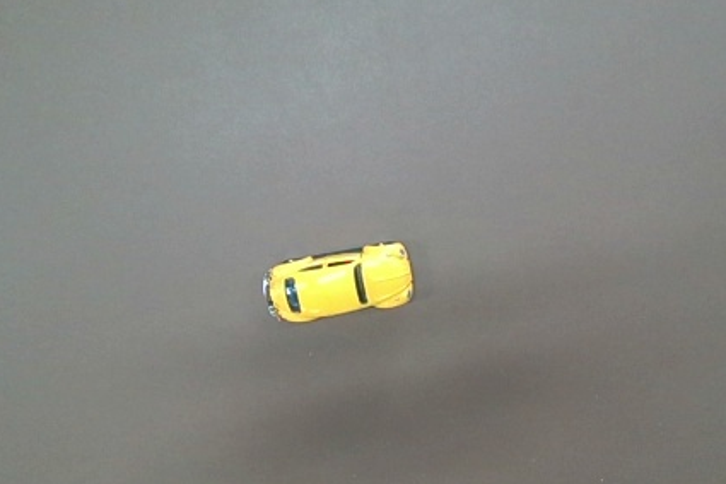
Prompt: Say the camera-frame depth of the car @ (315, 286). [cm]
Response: 47

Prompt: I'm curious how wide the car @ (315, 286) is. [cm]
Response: 5

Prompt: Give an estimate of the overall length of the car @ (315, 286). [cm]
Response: 11

